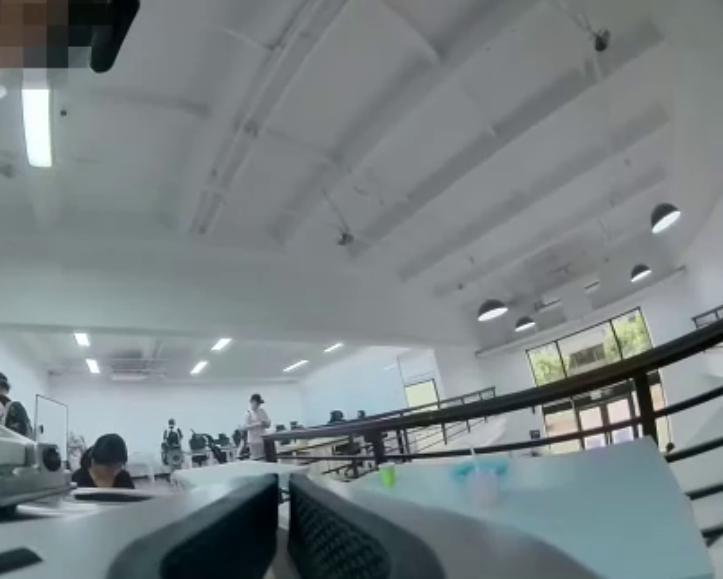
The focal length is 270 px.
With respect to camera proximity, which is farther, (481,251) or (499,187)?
(481,251)

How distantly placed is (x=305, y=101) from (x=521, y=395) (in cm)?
293.6

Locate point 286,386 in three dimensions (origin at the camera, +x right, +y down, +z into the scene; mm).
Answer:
(-1748, 2318, 5998)

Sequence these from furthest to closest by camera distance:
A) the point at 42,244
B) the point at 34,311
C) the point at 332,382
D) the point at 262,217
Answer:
the point at 332,382 > the point at 262,217 > the point at 42,244 > the point at 34,311

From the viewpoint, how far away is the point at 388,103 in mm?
2801

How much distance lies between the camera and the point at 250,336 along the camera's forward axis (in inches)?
128.08

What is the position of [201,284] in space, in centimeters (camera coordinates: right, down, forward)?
(-194.7, -13.2, 297.0)

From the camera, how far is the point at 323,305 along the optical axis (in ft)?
14.26

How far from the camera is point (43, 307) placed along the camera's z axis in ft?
4.90

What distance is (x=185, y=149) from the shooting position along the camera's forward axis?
227.9 cm

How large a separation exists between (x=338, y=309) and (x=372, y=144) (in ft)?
8.32

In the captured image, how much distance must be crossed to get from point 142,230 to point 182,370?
12.219ft

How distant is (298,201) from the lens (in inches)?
143.60

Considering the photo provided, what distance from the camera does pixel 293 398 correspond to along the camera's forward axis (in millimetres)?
5943

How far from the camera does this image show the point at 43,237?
1733mm

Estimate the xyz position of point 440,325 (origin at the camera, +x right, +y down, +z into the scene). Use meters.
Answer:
(1.953, 0.836, 6.795)

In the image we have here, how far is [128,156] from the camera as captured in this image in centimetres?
199.7

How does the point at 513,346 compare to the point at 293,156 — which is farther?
the point at 513,346

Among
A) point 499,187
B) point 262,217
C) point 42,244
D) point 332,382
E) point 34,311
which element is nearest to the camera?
point 34,311

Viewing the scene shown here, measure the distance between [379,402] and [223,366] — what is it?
362.4 cm

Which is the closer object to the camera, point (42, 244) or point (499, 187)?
point (42, 244)

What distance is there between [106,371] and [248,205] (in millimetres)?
5088

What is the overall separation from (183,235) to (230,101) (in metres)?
1.81
